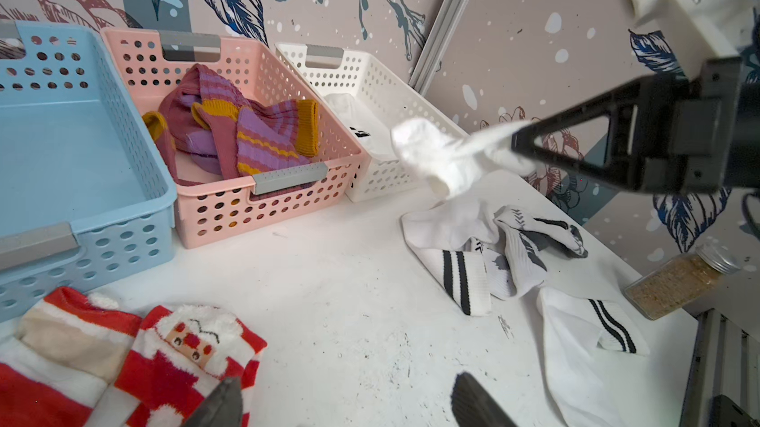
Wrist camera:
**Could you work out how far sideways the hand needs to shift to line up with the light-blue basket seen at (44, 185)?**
Approximately 28.8 cm left.

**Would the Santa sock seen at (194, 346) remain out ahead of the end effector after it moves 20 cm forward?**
No.

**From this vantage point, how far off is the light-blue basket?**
It's about 29.2 cm away.

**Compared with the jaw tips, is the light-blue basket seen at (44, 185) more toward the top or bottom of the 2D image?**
The light-blue basket seen at (44, 185) is nearer the top of the 2D image than the jaw tips.

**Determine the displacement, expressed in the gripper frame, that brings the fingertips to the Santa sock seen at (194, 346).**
It's 10.2 cm left, 8.1 cm down and 8.5 cm forward.

